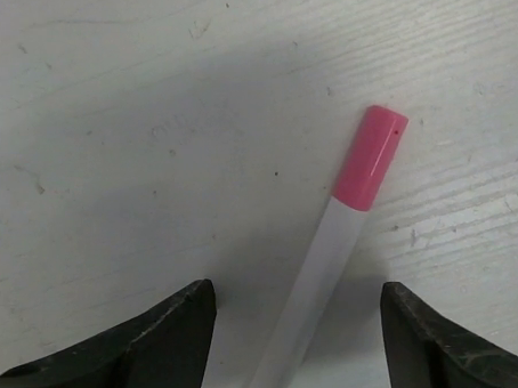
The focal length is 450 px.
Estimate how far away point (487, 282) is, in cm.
15.6
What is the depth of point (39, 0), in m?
0.124
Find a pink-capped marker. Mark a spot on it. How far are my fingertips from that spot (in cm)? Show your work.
Where the fingertips would meet: at (295, 291), depth ≈ 14.9 cm
Pink-capped marker: at (382, 127), depth ≈ 13.0 cm
Ahead = object depth − fingertip depth = 13.0 − 14.9 = -1.9 cm
Right of the fingertips ≈ 2.6 cm
Down from the fingertips ≈ -5.0 cm
Distance = √(ahead² + right² + down²) = √((-1.9)² + 2.6² + (-5.0)²) = 5.9 cm
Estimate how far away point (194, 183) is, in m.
0.141
